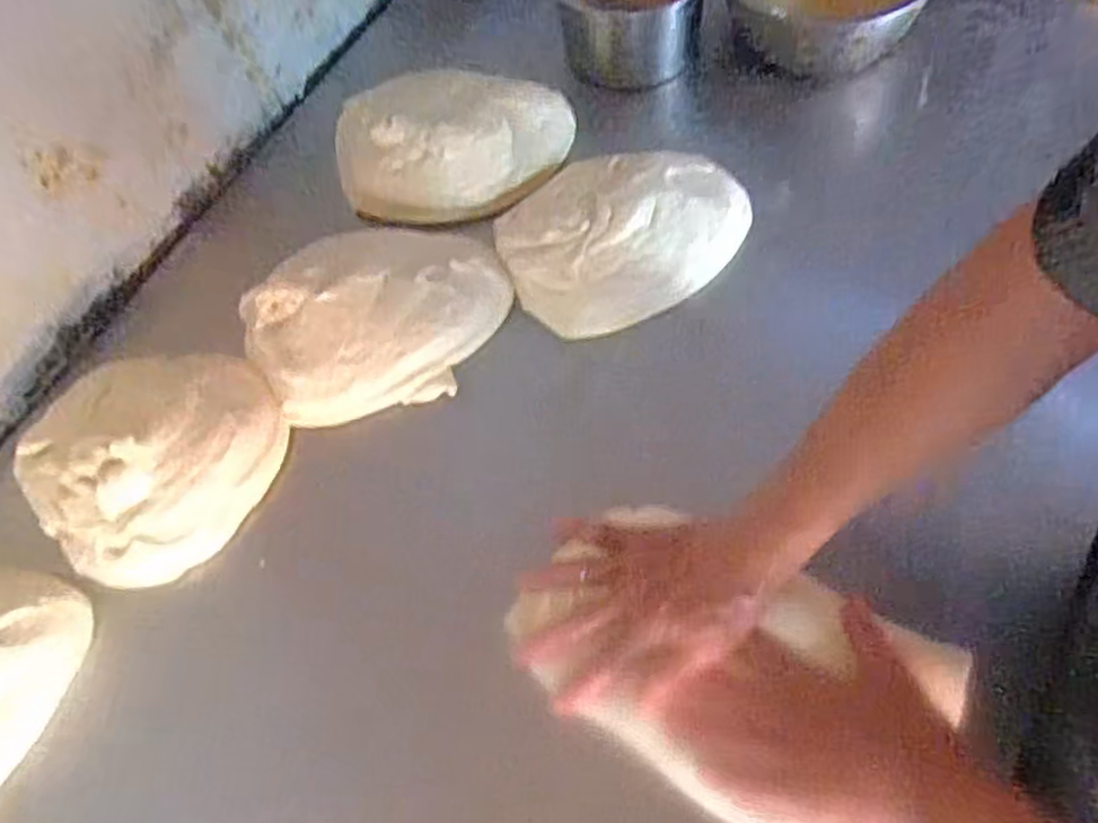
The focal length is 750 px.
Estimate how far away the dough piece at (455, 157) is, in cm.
67.0
